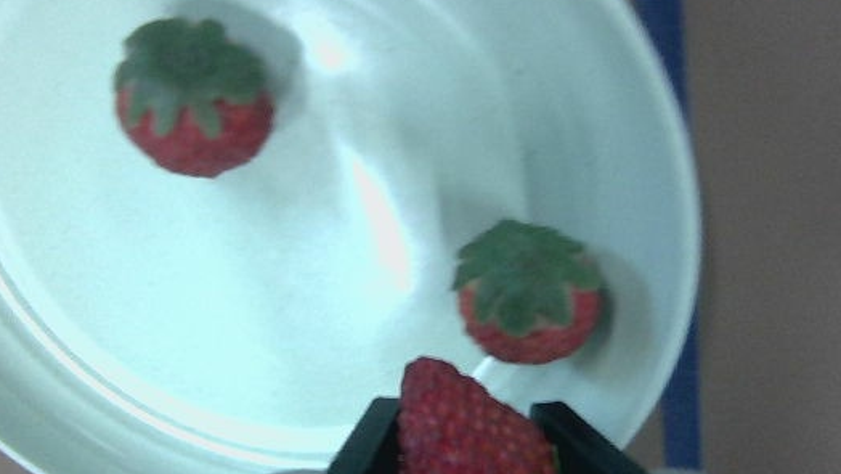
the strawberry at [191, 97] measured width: 3cm
